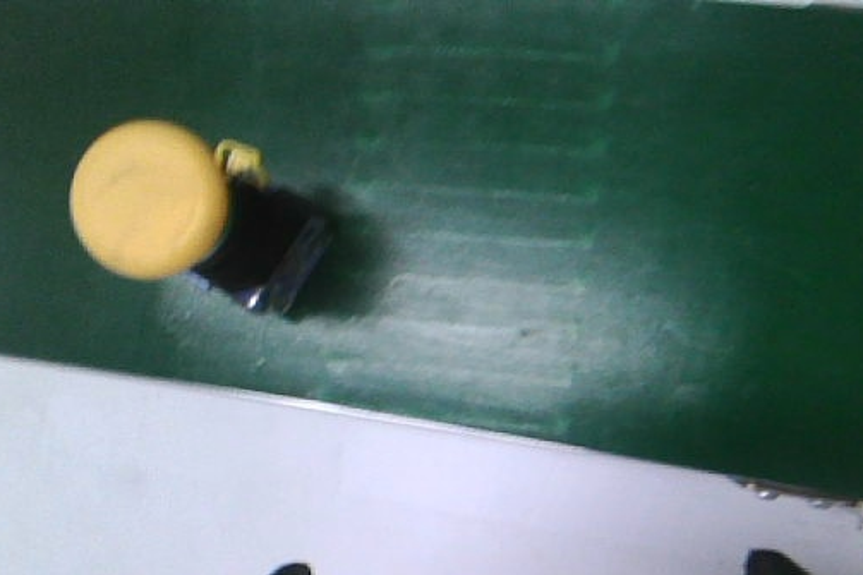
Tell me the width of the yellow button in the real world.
around 0.037 m
